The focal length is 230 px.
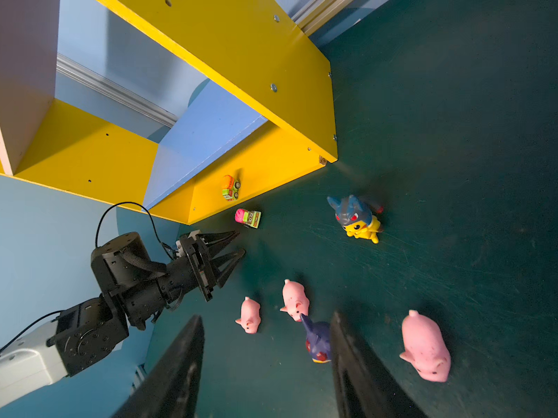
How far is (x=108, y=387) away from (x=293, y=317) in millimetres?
673

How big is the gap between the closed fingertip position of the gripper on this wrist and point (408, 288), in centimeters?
20.9

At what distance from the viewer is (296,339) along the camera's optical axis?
328 mm

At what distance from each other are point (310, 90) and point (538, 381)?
342mm

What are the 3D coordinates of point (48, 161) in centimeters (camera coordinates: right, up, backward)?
(-51.0, 9.7, -46.9)

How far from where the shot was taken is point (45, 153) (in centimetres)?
46.8

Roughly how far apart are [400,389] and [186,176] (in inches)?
16.41

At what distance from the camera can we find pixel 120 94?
26.49 inches

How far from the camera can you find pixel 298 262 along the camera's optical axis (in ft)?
1.179

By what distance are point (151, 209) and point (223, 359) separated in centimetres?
39.4

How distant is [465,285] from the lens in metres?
0.224

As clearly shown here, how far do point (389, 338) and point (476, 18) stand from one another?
1.109 ft

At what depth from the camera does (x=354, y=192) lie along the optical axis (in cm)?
32.3

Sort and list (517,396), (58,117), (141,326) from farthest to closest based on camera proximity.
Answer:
(58,117) > (141,326) > (517,396)

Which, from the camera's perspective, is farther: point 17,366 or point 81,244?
point 81,244

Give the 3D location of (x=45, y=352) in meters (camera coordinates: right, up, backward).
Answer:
(-0.299, -0.171, -0.283)

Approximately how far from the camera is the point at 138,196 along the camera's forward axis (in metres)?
0.584

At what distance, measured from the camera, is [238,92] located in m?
0.239

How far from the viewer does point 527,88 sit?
227 mm

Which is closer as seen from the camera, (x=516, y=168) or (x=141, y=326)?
(x=516, y=168)

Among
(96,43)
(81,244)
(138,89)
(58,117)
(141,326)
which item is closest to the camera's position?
(141,326)

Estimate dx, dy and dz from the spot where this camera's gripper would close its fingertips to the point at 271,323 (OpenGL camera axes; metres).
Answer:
(-0.005, -0.115, -0.268)

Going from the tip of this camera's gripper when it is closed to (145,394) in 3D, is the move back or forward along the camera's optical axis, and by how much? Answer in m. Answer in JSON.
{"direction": "back", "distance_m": 0.039}

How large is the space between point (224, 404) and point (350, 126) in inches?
17.94

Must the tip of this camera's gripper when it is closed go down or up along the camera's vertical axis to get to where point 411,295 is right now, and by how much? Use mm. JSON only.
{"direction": "down", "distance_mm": 34}

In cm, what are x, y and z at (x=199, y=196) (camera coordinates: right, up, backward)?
(-23.0, 3.4, -65.6)
